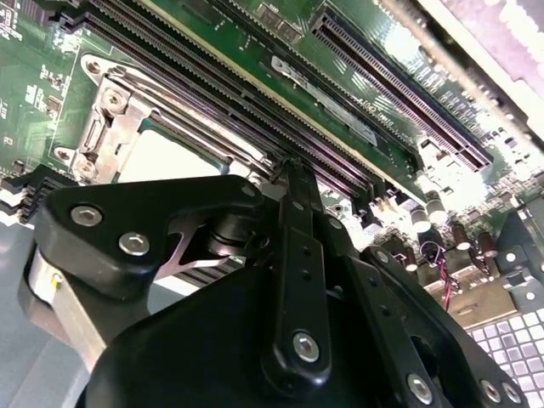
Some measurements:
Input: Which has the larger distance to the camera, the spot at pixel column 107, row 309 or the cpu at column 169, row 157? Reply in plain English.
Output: Given the spot at pixel column 107, row 309 and the cpu at column 169, row 157, the farther one from the lens is the cpu at column 169, row 157.
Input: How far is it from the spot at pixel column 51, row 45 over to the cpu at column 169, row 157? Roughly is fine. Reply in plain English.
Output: The Euclidean distance from the spot at pixel column 51, row 45 to the cpu at column 169, row 157 measures 0.06 m.
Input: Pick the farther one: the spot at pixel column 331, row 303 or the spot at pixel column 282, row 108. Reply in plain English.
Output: For the spot at pixel column 331, row 303 versus the spot at pixel column 282, row 108, the deeper object is the spot at pixel column 282, row 108.
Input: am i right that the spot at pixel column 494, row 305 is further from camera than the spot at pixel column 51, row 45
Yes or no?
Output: Yes
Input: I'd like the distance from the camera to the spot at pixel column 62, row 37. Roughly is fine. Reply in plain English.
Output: The spot at pixel column 62, row 37 lies at roughly 0.13 m from the camera.
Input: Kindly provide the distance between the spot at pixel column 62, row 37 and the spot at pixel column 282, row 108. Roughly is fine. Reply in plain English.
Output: The real-world distance between the spot at pixel column 62, row 37 and the spot at pixel column 282, row 108 is approximately 0.09 m.
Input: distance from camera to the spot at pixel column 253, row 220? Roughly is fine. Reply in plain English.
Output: The spot at pixel column 253, row 220 has a depth from the camera of 0.11 m.
